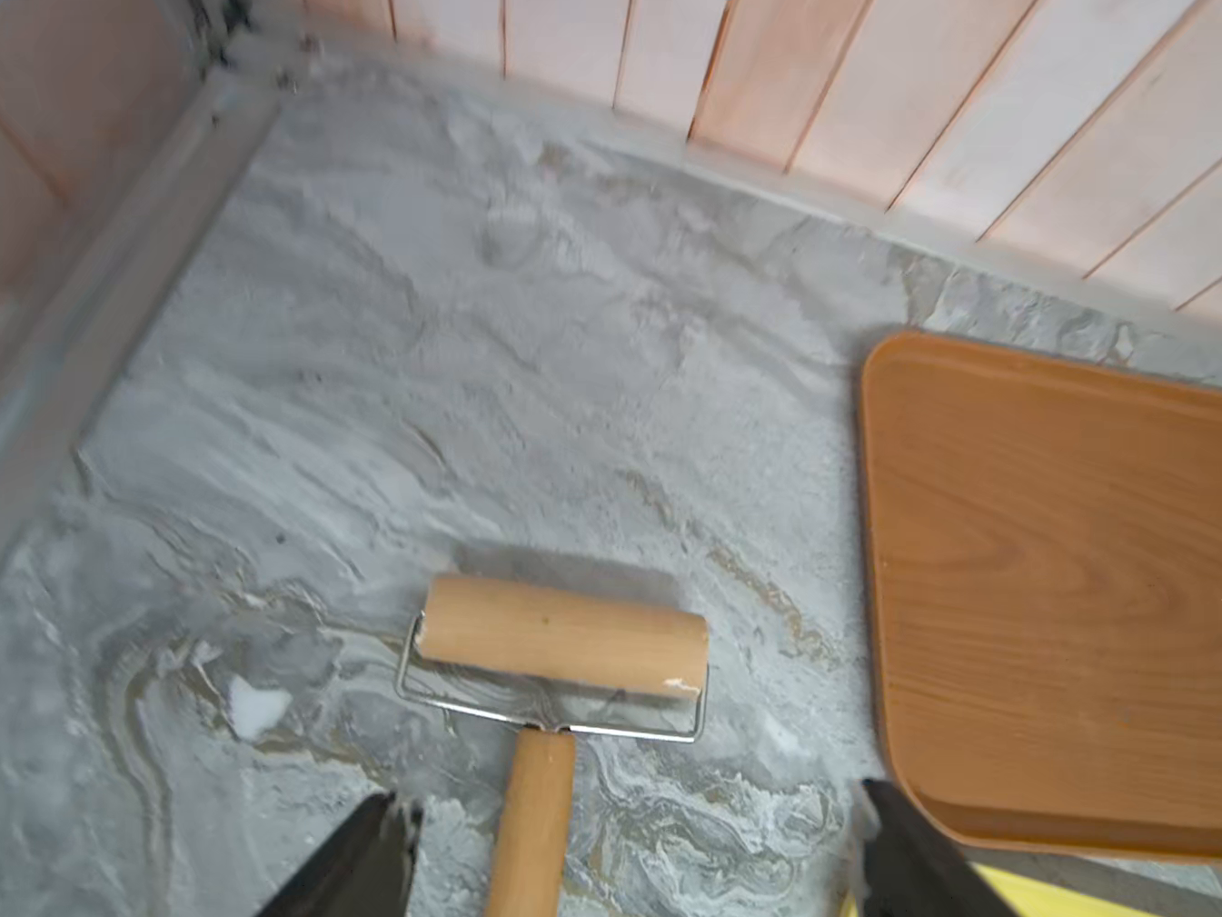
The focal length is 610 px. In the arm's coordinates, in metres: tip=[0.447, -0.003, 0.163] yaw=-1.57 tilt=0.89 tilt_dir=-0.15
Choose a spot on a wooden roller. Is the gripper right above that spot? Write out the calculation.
Wooden roller: pixel (564, 633)
Where the gripper would land: (561, 776)
Offset right in the image ≈ -0.001 m
Offset up in the image ≈ 0.045 m
Image right, in the arm's axes = (cos(yaw), sin(yaw)) = (cos(-1.57), sin(-1.57)) = (0.001, -1.000)
Image up, in the arm's axes = (-sin(yaw), cos(yaw)) = (1.000, 0.001)
Move = offset right × image right + offset up × image up = -0.001 × (0.001, -1.000) + 0.045 × (1.000, 0.001) = (0.045, 0.001) m
Target = tip + move = (0.447, -0.003) + (0.045, 0.001) = (0.492, -0.002) m
Length of the move = √(0.045² + 0.001²) = 0.045 m
Lined up (within 0.02 m)? 0.045 ≥ 0.02, so no
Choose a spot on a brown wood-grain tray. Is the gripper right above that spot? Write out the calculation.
Brown wood-grain tray: pixel (1140, 597)
Where the gripper would land: (561, 776)
Offset right in the image ≈ 0.283 m
Offset up in the image ≈ 0.071 m
Image right, in the arm's axes = (cos(yaw), sin(yaw)) = (cos(-1.57), sin(-1.57)) = (0.001, -1.000)
Image up, in the arm's axes = (-sin(yaw), cos(yaw)) = (1.000, 0.001)
Move = offset right × image right + offset up × image up = 0.283 × (0.001, -1.000) + 0.071 × (1.000, 0.001) = (0.071, -0.283) m
Target = tip + move = (0.447, -0.003) + (0.071, -0.283) = (0.518, -0.286) m
Length of the move = √(0.071² + (-0.283)²) = 0.292 m
Lined up (within 0.02 m)? 0.292 ≥ 0.02, so no
